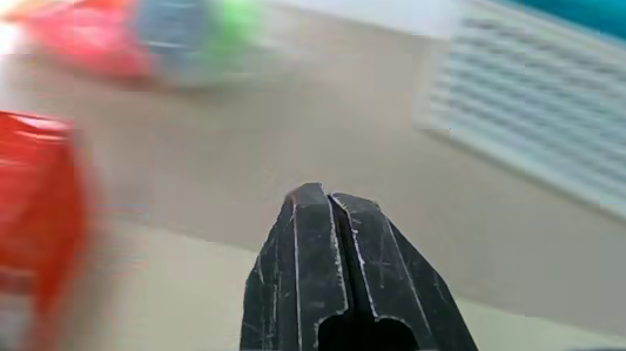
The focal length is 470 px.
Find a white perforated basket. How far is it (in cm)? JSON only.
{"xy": [559, 100], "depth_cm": 30.5}
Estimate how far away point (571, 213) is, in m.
0.340
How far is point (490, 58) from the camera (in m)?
0.314
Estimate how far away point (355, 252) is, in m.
0.070
